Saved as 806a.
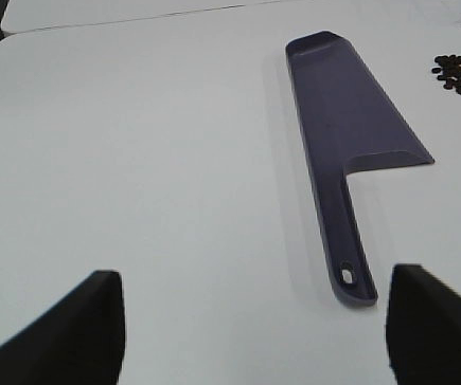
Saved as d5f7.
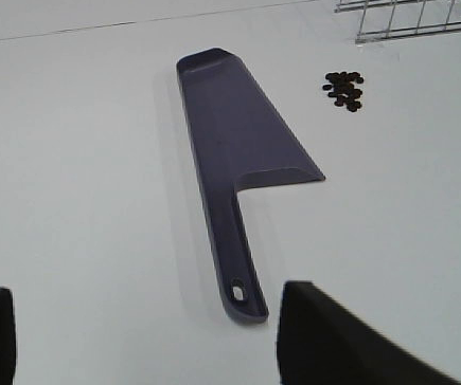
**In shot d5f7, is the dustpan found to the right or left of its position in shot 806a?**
left

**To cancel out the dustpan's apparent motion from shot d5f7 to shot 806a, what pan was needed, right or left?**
right

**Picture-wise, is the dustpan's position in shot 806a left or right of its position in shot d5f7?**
right

